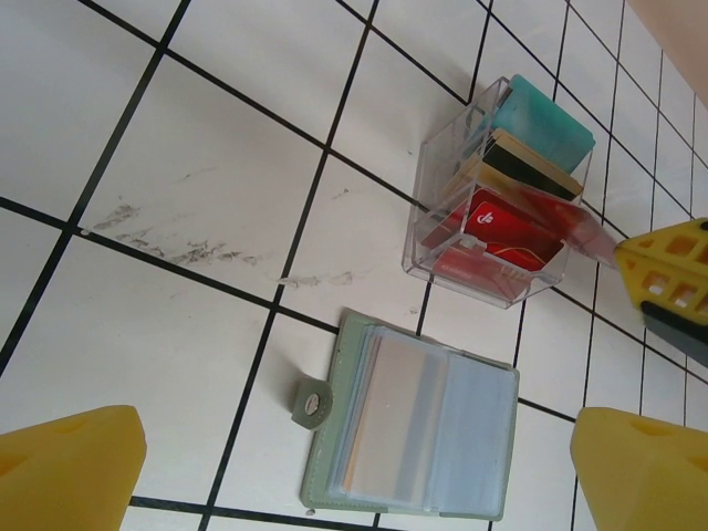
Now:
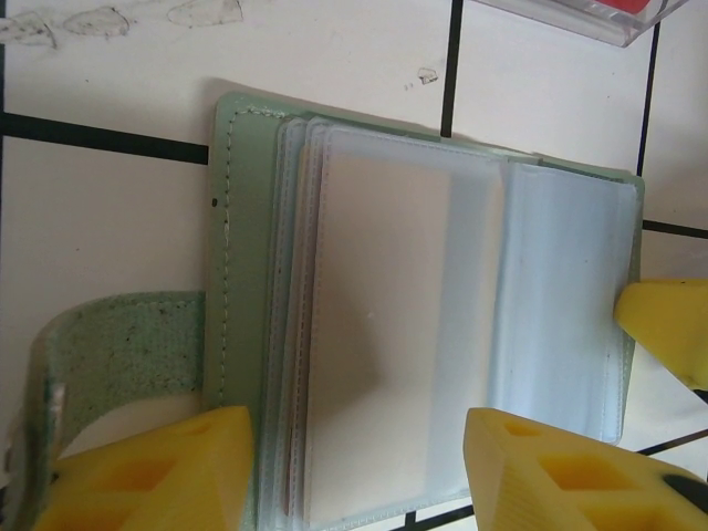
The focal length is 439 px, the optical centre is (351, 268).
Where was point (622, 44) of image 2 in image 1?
[504, 308]
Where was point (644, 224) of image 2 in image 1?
[519, 398]
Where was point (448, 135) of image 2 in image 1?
[419, 335]
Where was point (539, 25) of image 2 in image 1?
[464, 295]
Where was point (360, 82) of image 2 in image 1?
[387, 310]
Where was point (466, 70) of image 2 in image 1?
[429, 310]
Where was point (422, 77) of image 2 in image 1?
[411, 311]
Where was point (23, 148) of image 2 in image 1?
[280, 316]
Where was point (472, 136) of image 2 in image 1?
[429, 338]
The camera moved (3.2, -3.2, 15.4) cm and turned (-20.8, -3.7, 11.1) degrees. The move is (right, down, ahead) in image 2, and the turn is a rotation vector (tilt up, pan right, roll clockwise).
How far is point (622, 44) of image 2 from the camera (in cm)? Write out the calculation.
Same point in image 1: (504, 308)
Lens distortion: small
Without the rotation = (504, 308) rotated by (20.8, 3.7, -11.1) degrees = (534, 109)
Disparity in x = 534 - 622 = -88 px
Pixels from centre = 534 - 351 = 183 px
Depth = (focal length * move right - pixels from centre * move ahead) / disparity = (439 * 3.2 - 183 * 15.4) / (-88) = (1404.8 - 2818.2) / (-88) = -1413.4 / (-88) = 16.1 cm
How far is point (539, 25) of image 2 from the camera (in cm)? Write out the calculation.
Same point in image 1: (464, 295)
Lens distortion: small
Without the rotation = (464, 295) rotated by (20.8, 3.7, -11.1) degrees = (489, 104)
Disparity in y = 104 - 25 = 79 px
Pixels from centre = 104 - 268 = -164 px
Depth = (focal length * move down - pixels from centre * move ahead) / disparity = (439 * (-3.2) - (-164) * 15.4) / 79 = (-1404.8 - (-2525.6)) / 79 = 1120.8 / 79 = 14.2 cm
